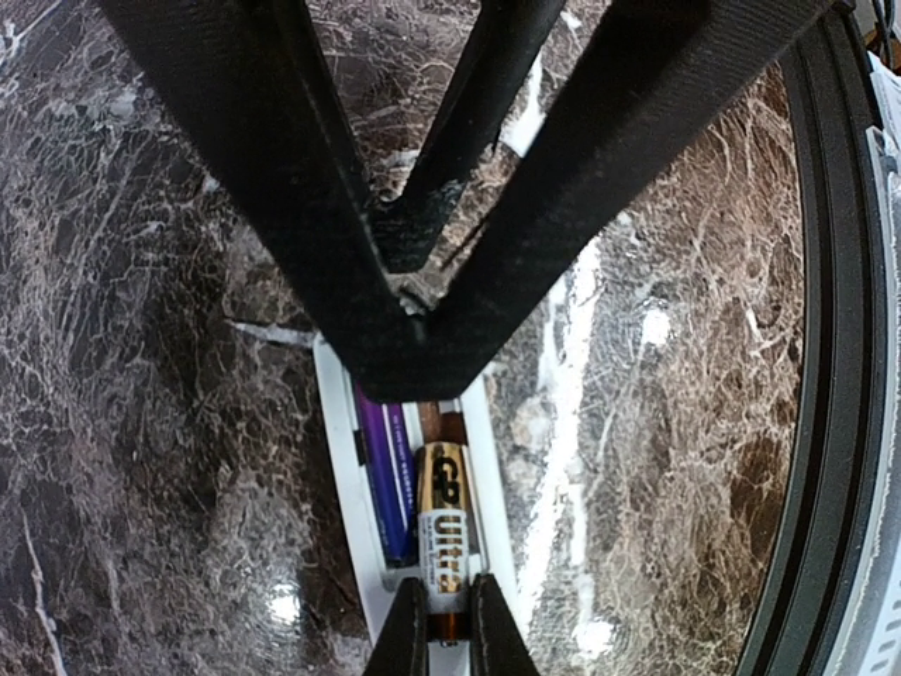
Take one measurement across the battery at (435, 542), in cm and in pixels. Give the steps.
Actual size ≈ 1.0 cm
Endpoints: (418, 543), (468, 542)
Size in pixels = sqrt((468 - 418)^2 + (543 - 542)^2) = 50 px
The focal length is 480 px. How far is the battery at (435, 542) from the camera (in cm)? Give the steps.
Distance from the camera = focal length * actual size / size in pixels = 480 * 1.0 / 50 = 9.6 cm
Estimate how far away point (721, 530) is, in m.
0.126
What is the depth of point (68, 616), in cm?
10.3
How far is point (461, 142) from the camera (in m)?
0.087
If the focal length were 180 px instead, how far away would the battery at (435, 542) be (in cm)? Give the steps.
Distance from the camera = focal length * actual size / size in pixels = 180 * 1.0 / 50 = 3.6 cm
